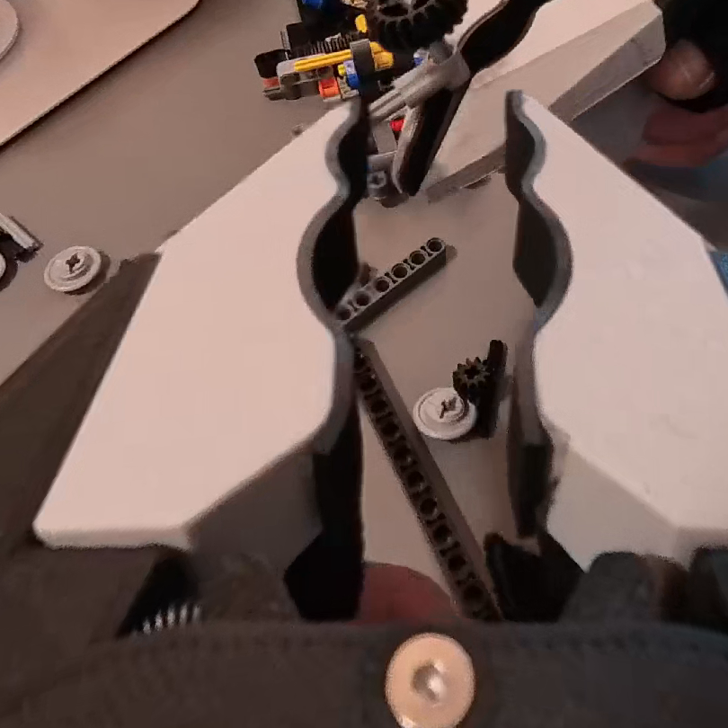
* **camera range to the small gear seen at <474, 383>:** 218 mm
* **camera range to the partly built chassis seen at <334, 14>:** 310 mm
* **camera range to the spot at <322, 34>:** 311 mm
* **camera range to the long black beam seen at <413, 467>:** 215 mm
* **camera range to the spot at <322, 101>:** 291 mm
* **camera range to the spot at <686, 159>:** 226 mm
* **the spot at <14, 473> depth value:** 75 mm
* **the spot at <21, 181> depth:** 293 mm
